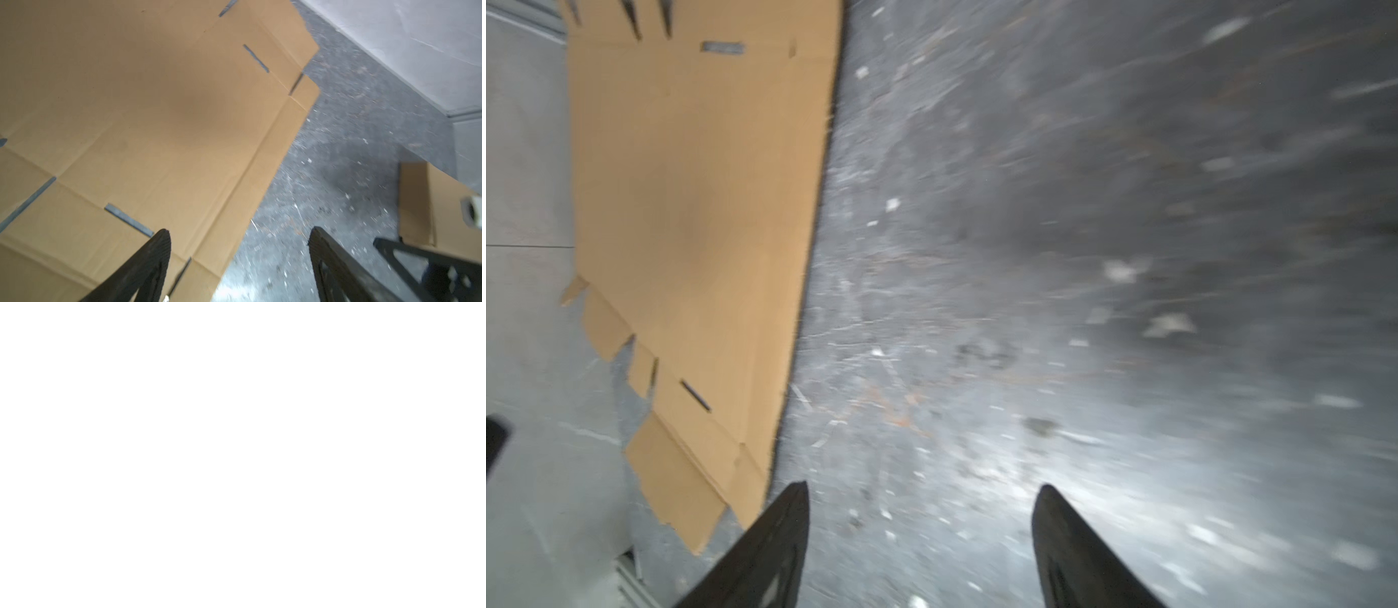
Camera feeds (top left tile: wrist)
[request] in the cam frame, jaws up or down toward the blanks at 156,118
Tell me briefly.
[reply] Should be up.
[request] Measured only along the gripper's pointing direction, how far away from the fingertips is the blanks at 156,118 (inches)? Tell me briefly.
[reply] 5.6 inches forward.
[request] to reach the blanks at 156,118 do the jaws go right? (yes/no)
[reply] No
